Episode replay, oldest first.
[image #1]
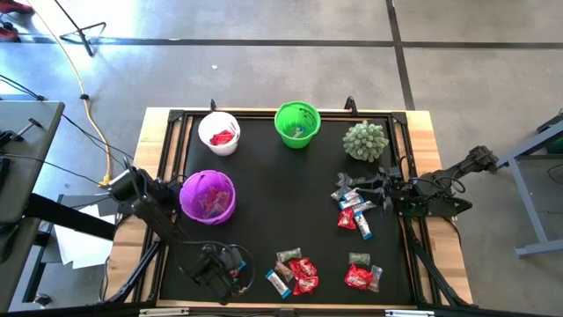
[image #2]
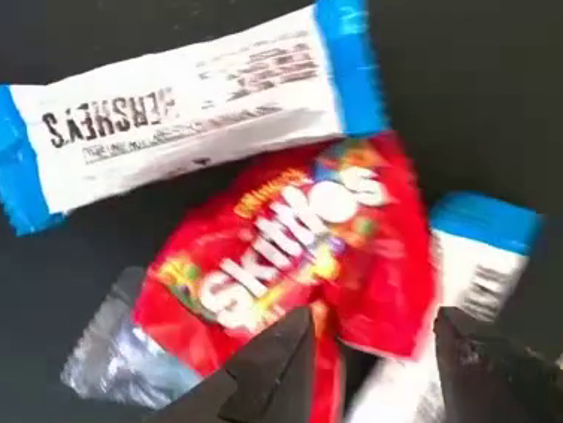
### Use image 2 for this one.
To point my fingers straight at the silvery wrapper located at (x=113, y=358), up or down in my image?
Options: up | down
down

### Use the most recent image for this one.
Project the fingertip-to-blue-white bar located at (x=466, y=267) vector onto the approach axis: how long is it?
2.6 cm

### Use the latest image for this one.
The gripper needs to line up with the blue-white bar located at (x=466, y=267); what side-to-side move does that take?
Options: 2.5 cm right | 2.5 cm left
2.5 cm right

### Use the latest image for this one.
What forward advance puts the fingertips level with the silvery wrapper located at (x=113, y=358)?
1.9 cm

